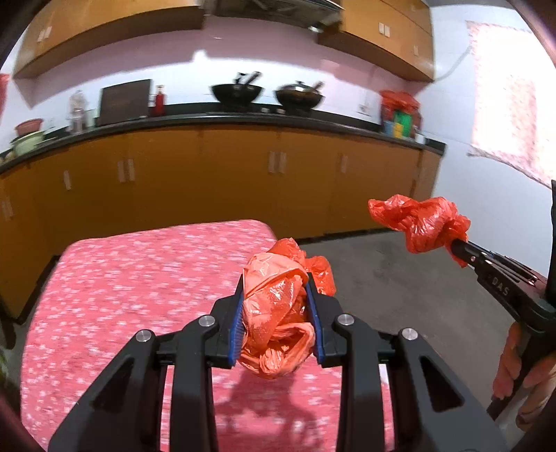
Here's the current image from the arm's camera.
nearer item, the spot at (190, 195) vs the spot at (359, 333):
spot at (359, 333)
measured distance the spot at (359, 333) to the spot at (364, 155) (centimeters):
132.8
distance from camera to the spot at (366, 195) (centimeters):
135.3
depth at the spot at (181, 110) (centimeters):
120.9
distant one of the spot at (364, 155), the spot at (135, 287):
spot at (364, 155)
